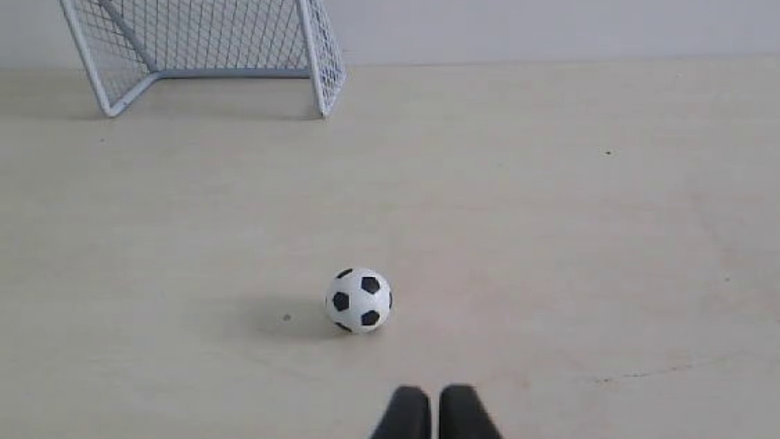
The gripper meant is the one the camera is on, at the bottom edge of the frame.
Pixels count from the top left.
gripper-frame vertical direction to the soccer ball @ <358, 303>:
down
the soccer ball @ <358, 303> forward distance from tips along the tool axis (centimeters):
22
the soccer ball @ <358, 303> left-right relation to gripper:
left
